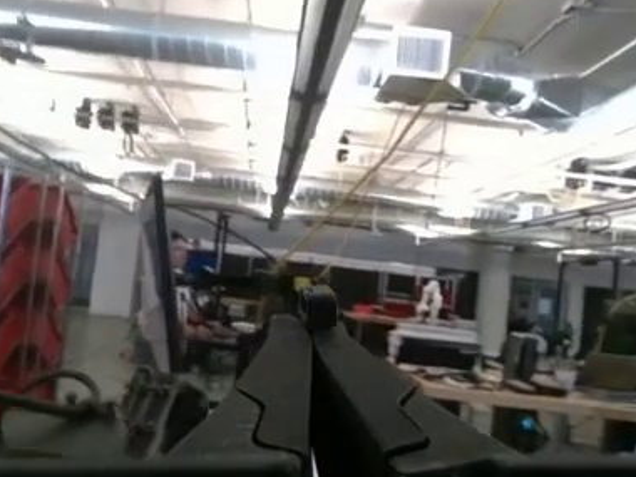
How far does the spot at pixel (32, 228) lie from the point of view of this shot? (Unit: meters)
2.64
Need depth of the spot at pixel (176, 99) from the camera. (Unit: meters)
4.72
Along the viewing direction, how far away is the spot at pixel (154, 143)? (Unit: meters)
4.99
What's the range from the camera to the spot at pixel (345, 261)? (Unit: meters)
5.12
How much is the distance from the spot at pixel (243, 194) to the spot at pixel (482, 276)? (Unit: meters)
2.39
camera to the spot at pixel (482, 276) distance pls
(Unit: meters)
5.27
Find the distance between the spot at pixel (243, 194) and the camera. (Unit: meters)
5.15
